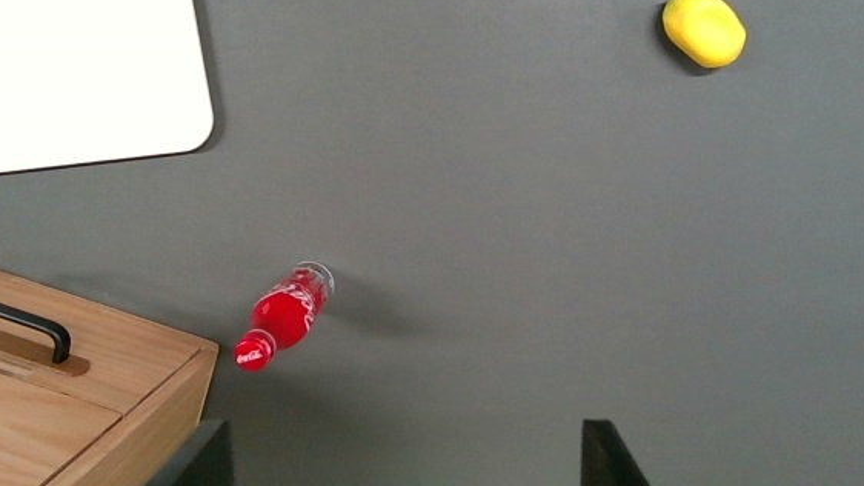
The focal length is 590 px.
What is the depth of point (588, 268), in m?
0.634
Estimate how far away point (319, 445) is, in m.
0.679
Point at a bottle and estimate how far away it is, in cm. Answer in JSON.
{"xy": [285, 312], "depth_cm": 52.2}
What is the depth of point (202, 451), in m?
0.123
